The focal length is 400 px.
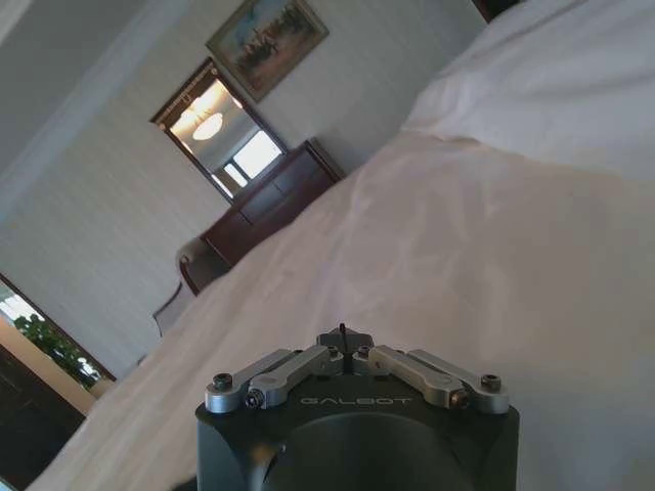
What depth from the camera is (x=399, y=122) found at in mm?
3232

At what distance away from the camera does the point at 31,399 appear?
4.28m

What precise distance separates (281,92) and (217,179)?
0.92 m

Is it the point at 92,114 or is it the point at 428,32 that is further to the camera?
the point at 92,114

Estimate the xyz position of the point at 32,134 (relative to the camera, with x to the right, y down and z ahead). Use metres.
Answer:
(-2.450, -0.978, 3.361)

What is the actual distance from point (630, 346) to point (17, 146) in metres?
4.29

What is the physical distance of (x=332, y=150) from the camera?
11.050 feet

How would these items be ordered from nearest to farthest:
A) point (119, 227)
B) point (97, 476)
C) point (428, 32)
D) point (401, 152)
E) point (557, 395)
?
point (557, 395) < point (97, 476) < point (401, 152) < point (428, 32) < point (119, 227)

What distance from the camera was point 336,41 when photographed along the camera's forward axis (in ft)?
10.19

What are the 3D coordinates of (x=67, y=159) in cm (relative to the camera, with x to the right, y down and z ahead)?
(-228.8, -81.7, 357.0)

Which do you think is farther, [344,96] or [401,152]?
[344,96]

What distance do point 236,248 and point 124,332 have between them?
180.3 centimetres

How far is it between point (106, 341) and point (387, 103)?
358.8cm

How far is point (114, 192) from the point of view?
3.63m

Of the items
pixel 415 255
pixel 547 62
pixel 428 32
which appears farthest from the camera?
pixel 428 32

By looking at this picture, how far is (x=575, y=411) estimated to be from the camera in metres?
0.15

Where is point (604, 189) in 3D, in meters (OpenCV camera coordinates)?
(0.169, -0.036, 0.237)

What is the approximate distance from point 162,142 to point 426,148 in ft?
10.63

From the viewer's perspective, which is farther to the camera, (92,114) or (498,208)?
(92,114)

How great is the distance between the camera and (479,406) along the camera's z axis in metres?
0.12

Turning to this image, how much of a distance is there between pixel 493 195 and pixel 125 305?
13.851 feet

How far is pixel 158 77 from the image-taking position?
3.29 meters

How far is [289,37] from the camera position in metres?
3.12
